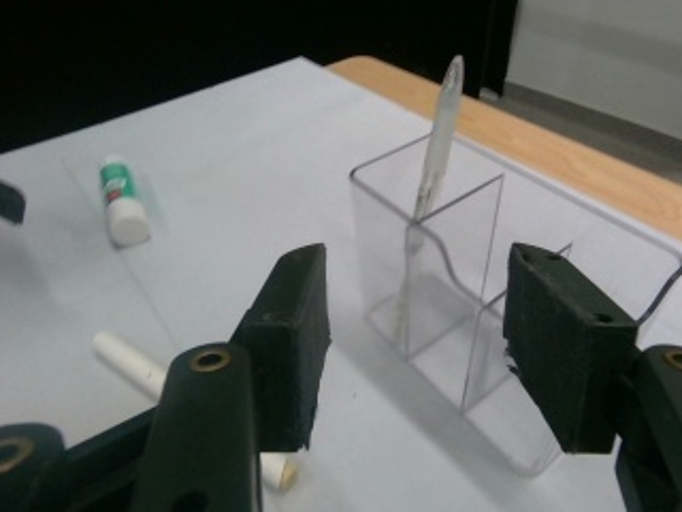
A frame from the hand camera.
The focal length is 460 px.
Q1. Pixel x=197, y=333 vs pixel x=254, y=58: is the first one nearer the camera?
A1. Yes

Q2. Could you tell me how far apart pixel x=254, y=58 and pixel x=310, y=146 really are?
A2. Roughly 0.813 metres.

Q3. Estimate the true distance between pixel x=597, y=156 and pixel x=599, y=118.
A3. Roughly 1.435 metres in a straight line.

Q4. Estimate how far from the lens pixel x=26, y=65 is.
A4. I'd estimate 0.849 metres.

